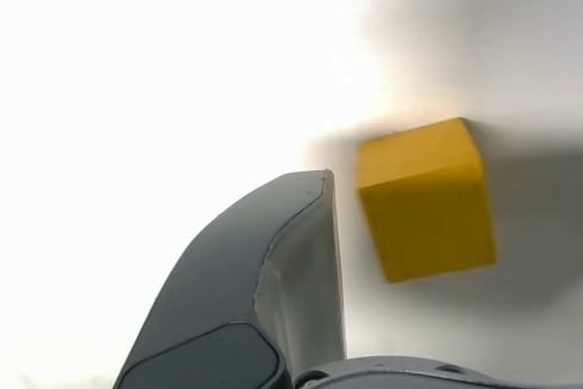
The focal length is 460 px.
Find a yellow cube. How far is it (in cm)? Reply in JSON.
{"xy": [420, 176], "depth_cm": 13.6}
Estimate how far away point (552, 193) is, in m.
0.185
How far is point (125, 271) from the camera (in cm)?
22.7
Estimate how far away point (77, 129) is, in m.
0.190
